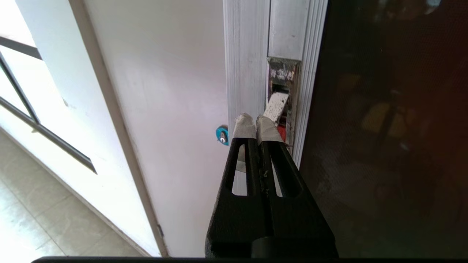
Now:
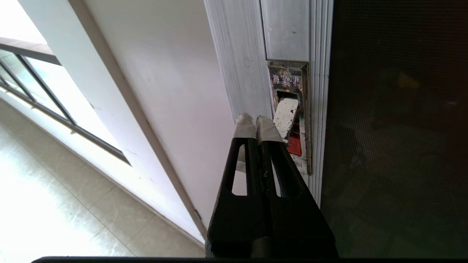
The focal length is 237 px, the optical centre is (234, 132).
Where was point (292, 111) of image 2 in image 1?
[283, 101]
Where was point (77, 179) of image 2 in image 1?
[27, 184]
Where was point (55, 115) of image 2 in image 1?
[17, 111]
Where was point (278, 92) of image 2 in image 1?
[273, 84]
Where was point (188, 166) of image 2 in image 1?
[159, 176]
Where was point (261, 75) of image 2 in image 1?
[261, 69]
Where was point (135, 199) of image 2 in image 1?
[92, 211]
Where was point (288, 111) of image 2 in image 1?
[279, 101]
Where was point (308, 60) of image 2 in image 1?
[301, 59]
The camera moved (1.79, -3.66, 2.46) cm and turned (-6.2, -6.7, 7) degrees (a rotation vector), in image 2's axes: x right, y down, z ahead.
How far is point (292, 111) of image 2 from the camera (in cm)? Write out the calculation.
In image 1: (283, 101)
Lens distortion: small
Corrected for the turn = (283, 101) rotated by (6.2, 6.7, -7) degrees = (308, 65)
Shift in y = 65 - 111 = -46 px
Pixels from centre = 65 - 132 = -67 px
Depth = (focal length * move down - pixels from centre * move ahead) / shift = (237 * (-3.66) - (-67) * 2.46) / (-46) = (-867.42 - (-164.82)) / (-46) = -702.6 / (-46) = 15.3 cm
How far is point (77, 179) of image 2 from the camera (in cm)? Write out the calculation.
In image 1: (27, 184)
Lens distortion: small
Corrected for the turn = (27, 184) rotated by (6.2, 6.7, -7) degrees = (80, 175)
Shift in y = 175 - 179 = -4 px, too small to triangulate
Depth by eye: about 228.5 cm
